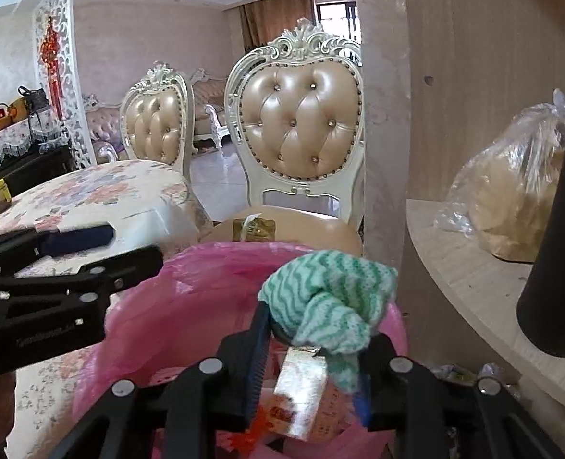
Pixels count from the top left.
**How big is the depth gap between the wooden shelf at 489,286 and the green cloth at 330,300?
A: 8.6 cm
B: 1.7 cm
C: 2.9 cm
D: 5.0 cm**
A: 8.6 cm

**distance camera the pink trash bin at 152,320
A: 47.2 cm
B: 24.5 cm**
B: 24.5 cm

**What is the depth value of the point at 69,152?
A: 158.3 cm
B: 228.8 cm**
B: 228.8 cm

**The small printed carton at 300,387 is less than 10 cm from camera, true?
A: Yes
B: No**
B: No

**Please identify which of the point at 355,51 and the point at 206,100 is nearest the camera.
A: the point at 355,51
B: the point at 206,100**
A: the point at 355,51

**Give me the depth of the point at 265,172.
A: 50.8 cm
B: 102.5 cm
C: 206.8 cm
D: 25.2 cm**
B: 102.5 cm

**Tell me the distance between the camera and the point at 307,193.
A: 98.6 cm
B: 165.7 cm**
A: 98.6 cm

